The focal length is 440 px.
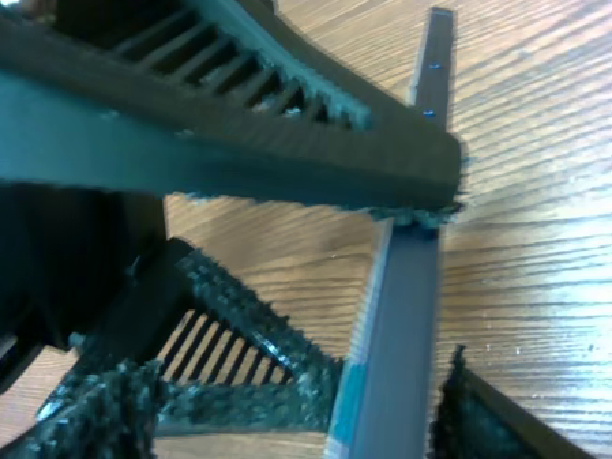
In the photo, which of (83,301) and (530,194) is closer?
(83,301)

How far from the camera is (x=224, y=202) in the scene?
0.365 meters

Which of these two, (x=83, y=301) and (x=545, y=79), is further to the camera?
(x=545, y=79)

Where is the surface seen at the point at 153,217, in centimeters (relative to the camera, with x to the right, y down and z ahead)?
(-4.7, -0.4, 13.6)

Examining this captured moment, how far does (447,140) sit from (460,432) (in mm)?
56

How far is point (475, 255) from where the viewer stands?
232 mm

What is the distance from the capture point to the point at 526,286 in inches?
8.35

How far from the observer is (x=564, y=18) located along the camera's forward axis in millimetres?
252

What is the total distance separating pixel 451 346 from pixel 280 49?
7.48 inches

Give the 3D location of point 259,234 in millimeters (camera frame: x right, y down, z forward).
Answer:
(-34, 4, 328)

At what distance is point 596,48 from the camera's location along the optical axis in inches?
9.26

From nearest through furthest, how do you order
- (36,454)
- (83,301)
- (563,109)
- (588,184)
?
(36,454) < (83,301) < (588,184) < (563,109)

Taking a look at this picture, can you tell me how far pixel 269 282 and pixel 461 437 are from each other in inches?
8.95

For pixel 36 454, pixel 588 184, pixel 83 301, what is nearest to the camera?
pixel 36 454

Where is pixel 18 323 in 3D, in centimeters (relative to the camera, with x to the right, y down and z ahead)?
(-6.2, 2.0, 9.5)

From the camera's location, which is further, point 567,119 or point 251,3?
point 567,119

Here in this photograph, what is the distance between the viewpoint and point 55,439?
6.2cm

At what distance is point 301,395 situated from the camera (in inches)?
4.77

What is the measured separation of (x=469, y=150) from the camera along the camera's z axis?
0.840ft

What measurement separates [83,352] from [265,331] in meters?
0.051

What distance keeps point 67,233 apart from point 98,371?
0.139ft

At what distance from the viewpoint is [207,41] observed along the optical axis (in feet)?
0.257
